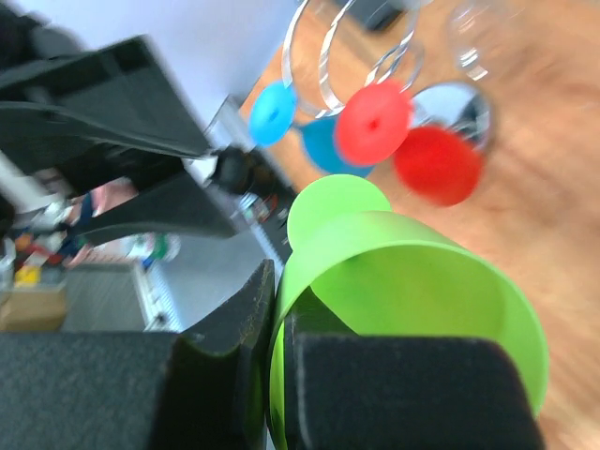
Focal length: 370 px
Of pixel (110, 63) and pixel (416, 204), the lower depth value goes to pixel (110, 63).
Of pixel (533, 77) and pixel (581, 303), the lower depth value goes to pixel (581, 303).
Of pixel (552, 132) and pixel (107, 114), the lower depth value goes to pixel (107, 114).
In camera coordinates, pixel (562, 245) has a depth of 40.8cm.
distance from pixel (552, 132) to pixel (107, 114) is roughly 47.8cm
Pixel (562, 245) lies at a distance from pixel (581, 303) of about 6.5cm.
